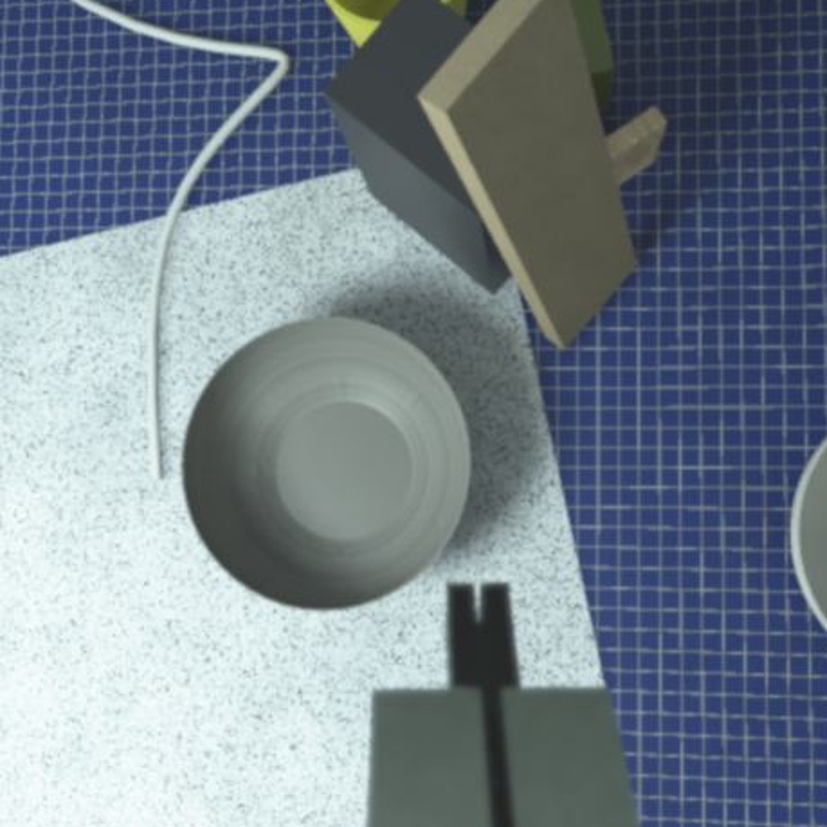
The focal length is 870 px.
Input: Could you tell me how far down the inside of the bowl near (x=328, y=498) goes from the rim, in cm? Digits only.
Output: 5
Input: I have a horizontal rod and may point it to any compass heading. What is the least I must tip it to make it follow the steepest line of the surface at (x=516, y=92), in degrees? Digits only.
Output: 73
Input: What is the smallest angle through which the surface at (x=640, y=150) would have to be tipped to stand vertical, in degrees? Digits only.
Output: 1
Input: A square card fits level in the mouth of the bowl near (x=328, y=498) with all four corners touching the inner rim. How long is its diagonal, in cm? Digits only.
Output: 16
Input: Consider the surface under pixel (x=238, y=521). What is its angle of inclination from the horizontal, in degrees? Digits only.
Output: 45
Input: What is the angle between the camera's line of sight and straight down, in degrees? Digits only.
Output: 11
